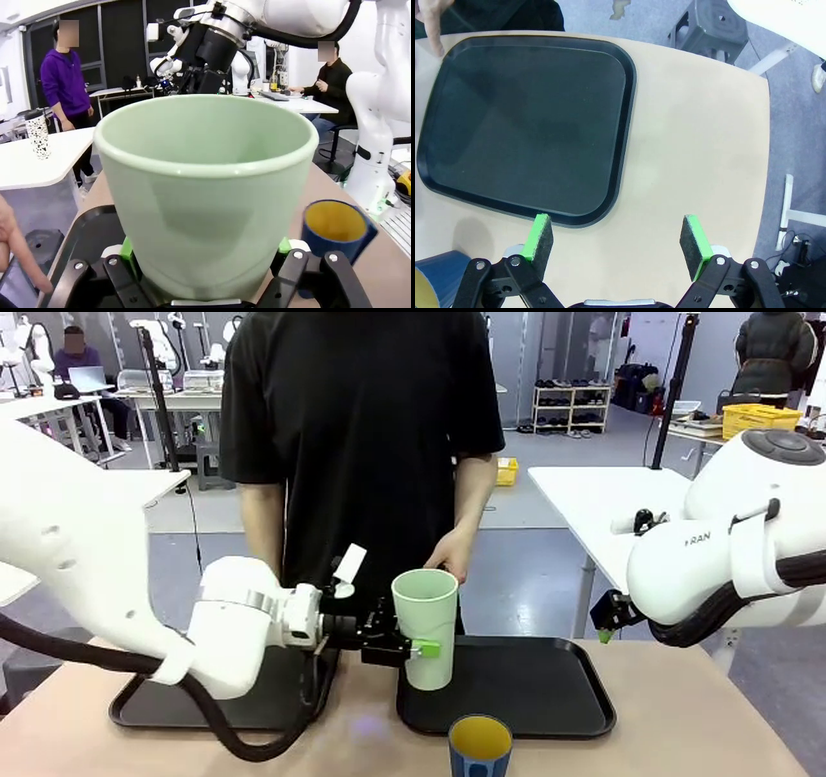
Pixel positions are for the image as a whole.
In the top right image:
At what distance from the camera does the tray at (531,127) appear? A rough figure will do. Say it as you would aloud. thirty-one centimetres
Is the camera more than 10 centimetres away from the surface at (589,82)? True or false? true
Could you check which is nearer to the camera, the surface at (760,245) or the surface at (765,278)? the surface at (765,278)
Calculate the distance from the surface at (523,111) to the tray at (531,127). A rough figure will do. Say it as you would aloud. three centimetres
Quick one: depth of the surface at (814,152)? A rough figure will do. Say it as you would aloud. one hundred twenty-one centimetres
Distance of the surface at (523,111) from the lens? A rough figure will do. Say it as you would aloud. thirty-one centimetres
